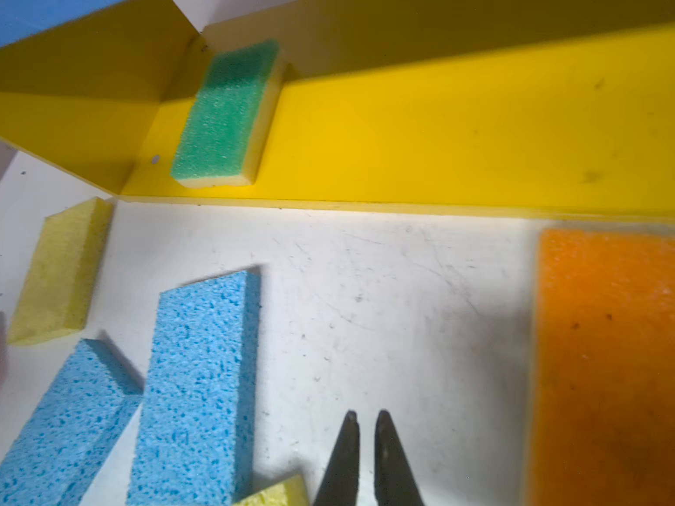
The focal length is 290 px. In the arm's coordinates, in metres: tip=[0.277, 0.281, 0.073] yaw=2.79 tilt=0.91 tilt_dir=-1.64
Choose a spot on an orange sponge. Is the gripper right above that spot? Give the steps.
Orange sponge: at (651, 445)
Spot straight below the gripper: (406, 411)
Offset right in the image ≈ 0.092 m
Offset up in the image ≈ -0.008 m
Image right, in the arm's axes = (cos(yaw), sin(yaw)) = (cos(2.79), sin(2.79)) = (-0.939, 0.344)
Image up, in the arm's axes = (-sin(yaw), cos(yaw)) = (-0.344, -0.939)
Move = offset right × image right + offset up × image up = 0.092 × (-0.939, 0.344) + (-0.008) × (-0.344, -0.939) = (-0.084, 0.039) m
New position = tip + move = (0.277, 0.281) + (-0.084, 0.039) = (0.193, 0.320) m
Distance to move = √((-0.084)² + 0.039²) = 0.093 m
Lined up (within 0.02 m)? 0.093 ≥ 0.02, so no
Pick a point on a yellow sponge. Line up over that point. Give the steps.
Yellow sponge: at (55, 298)
Spot straight below the gripper: (406, 411)
Offset right in the image ≈ -0.305 m
Offset up in the image ≈ 0.080 m
Image right, in the arm's axes = (cos(yaw), sin(yaw)) = (cos(2.79), sin(2.79)) = (-0.939, 0.344)
Image up, in the arm's axes = (-sin(yaw), cos(yaw)) = (-0.344, -0.939)
Move = offset right × image right + offset up × image up = -0.305 × (-0.939, 0.344) + 0.080 × (-0.344, -0.939) = (0.259, -0.180) m
New position = tip + move = (0.277, 0.281) + (0.259, -0.180) = (0.536, 0.101) m
Distance to move = √(0.259² + (-0.180)²) = 0.315 m
Lined up before the move (within 0.02 m)? 0.315 ≥ 0.02, so no
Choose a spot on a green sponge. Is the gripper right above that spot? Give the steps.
Green sponge: at (230, 118)
Spot straight below the gripper: (406, 411)
Offset right in the image ≈ -0.117 m
Offset up in the image ≈ 0.189 m
Image right, in the arm's axes = (cos(yaw), sin(yaw)) = (cos(2.79), sin(2.79)) = (-0.939, 0.344)
Image up, in the arm's axes = (-sin(yaw), cos(yaw)) = (-0.344, -0.939)
Move = offset right × image right + offset up × image up = -0.117 × (-0.939, 0.344) + 0.189 × (-0.344, -0.939) = (0.045, -0.218) m
New position = tip + move = (0.277, 0.281) + (0.045, -0.218) = (0.322, 0.063) m
Distance to move = √(0.045² + (-0.218)²) = 0.223 m
Lined up (within 0.02 m)? 0.223 ≥ 0.02, so no
